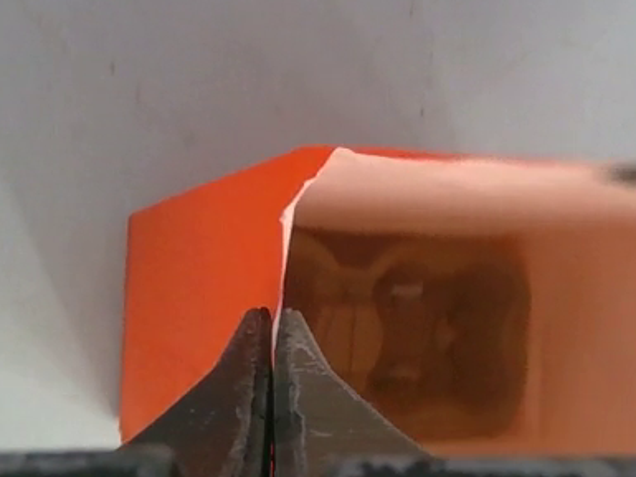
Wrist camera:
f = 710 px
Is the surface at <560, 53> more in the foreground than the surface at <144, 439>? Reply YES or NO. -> NO
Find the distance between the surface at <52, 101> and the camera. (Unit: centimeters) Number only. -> 34.1
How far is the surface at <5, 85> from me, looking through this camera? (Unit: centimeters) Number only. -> 33.3
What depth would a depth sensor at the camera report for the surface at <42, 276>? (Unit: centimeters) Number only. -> 34.1
